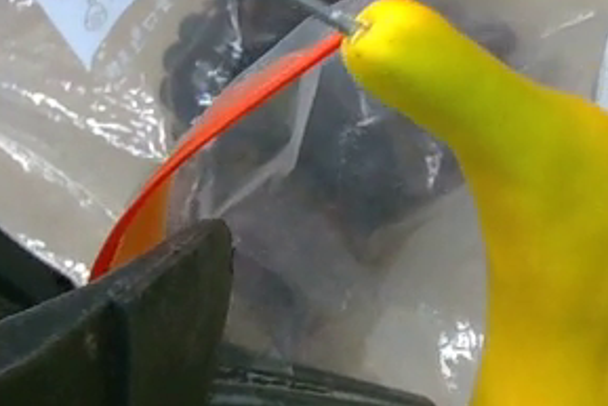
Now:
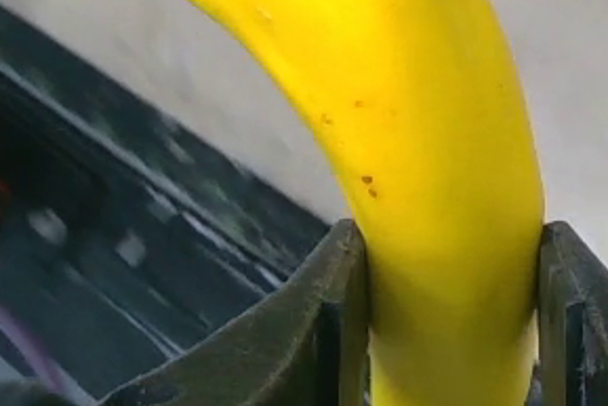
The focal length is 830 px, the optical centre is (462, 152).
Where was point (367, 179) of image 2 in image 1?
moved
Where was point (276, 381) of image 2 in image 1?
on the gripper
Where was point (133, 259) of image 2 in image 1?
out of view
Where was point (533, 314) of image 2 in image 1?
moved
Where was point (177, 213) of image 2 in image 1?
out of view
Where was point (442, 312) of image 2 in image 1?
moved
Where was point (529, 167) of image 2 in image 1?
moved
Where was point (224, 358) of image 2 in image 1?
on the gripper
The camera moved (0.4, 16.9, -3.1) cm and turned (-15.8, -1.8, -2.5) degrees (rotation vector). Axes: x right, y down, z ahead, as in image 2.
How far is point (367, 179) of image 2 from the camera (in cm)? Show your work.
Match in image 1: it moved, so can't triangulate
Depth ≈ 12.2 cm
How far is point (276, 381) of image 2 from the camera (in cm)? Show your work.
Match in image 1: it moves with the camera, so can't triangulate
Depth ≈ 7.9 cm
